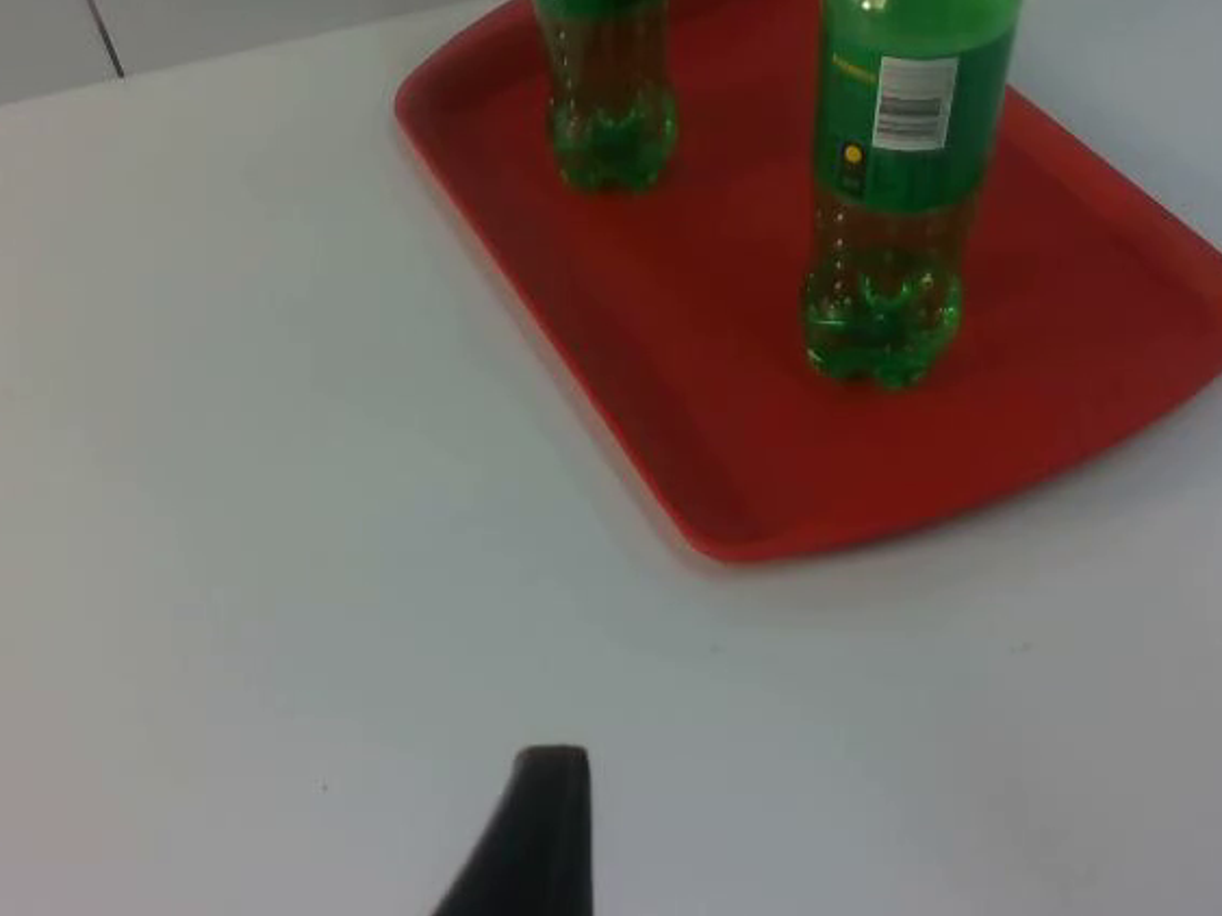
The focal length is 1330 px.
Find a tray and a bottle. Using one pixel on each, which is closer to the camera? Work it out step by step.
Tray: pixel (1101, 311), depth ≈ 55.0 cm
Bottle: pixel (923, 1), depth ≈ 40.5 cm
Comparison: 40.5 < 55.0
Answer: bottle
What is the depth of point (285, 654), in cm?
48.1
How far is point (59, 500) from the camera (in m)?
0.54
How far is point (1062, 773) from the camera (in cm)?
42.6
